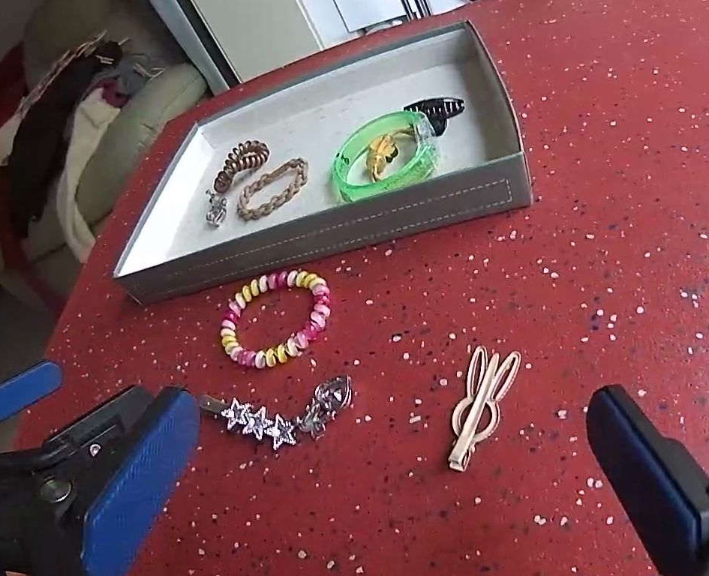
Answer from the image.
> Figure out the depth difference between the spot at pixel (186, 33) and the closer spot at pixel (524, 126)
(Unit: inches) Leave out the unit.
30
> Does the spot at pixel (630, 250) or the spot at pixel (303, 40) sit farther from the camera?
spot at pixel (303, 40)
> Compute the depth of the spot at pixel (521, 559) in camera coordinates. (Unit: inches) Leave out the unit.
5
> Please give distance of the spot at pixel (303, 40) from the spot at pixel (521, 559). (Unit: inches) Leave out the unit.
46
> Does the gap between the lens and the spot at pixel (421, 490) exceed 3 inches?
Yep.
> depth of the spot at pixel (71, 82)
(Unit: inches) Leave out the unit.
41
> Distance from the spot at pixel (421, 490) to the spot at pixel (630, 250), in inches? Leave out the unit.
6
